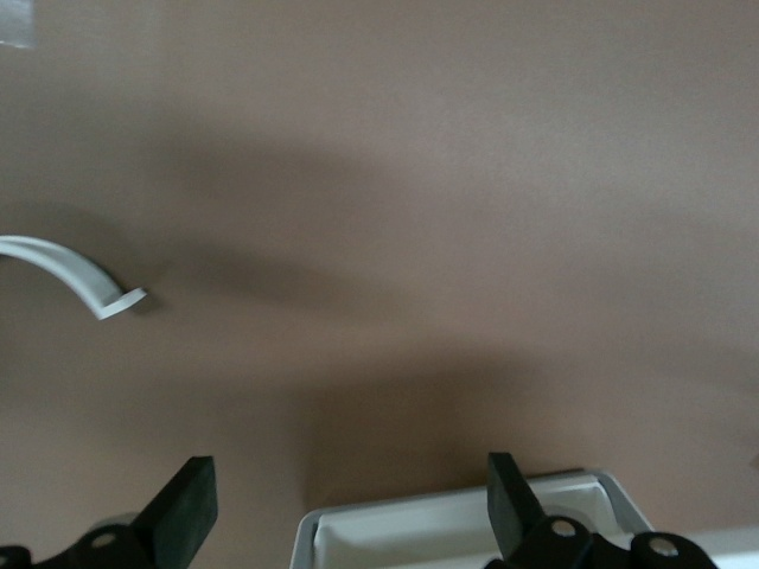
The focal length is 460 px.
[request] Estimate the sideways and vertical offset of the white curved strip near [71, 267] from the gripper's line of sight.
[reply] left: 21.5cm, up: 6.4cm
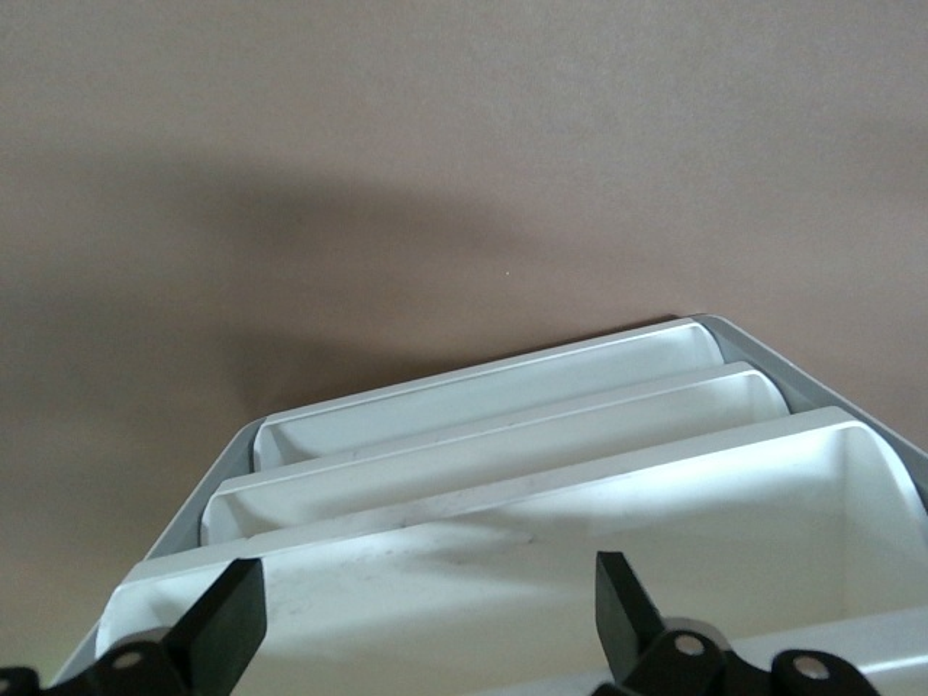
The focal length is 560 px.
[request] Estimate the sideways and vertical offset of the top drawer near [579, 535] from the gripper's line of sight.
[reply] right: 4.6cm, up: 0.1cm
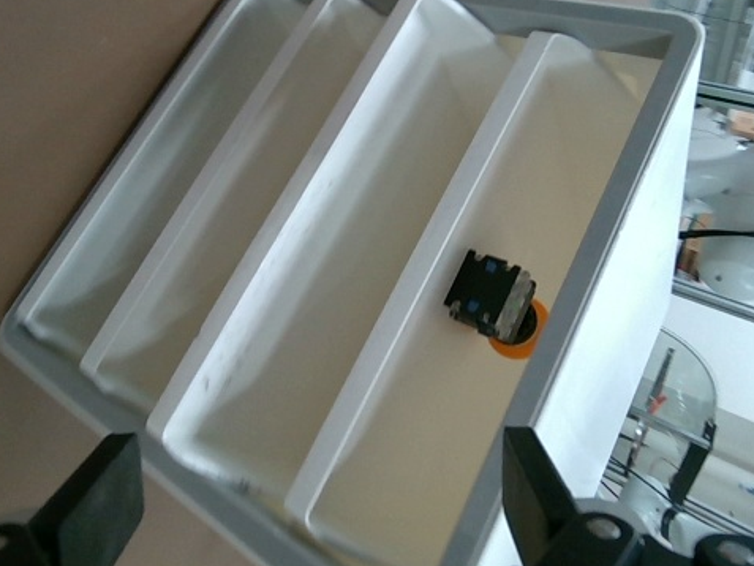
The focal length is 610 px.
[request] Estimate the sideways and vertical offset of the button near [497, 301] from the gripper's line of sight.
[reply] right: 7.3cm, up: 0.8cm
